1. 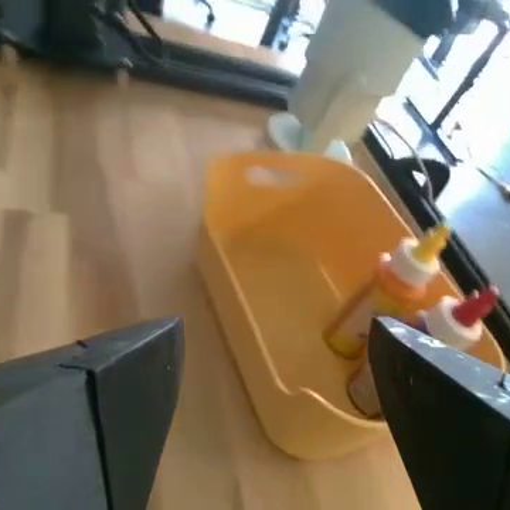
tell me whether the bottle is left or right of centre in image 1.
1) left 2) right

2

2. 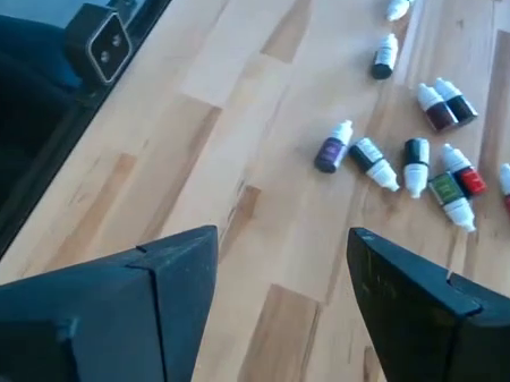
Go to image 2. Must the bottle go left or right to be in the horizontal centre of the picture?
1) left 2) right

1

